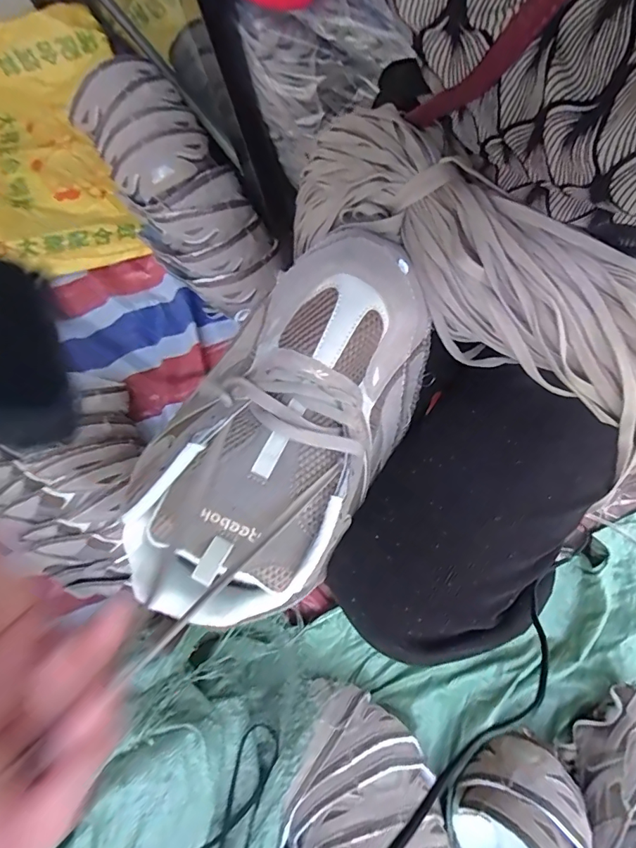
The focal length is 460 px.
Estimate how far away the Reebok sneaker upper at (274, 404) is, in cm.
29.4
